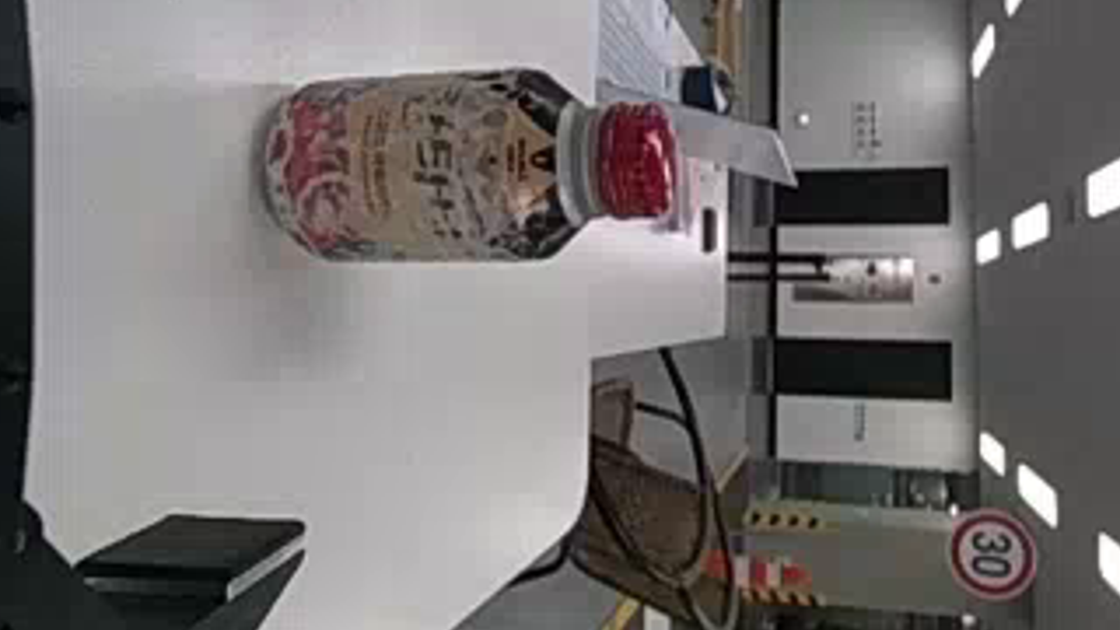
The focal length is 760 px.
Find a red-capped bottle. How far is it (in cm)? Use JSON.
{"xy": [460, 166], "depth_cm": 23.2}
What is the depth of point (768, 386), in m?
8.926
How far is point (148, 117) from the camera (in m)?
0.212
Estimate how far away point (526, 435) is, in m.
0.473
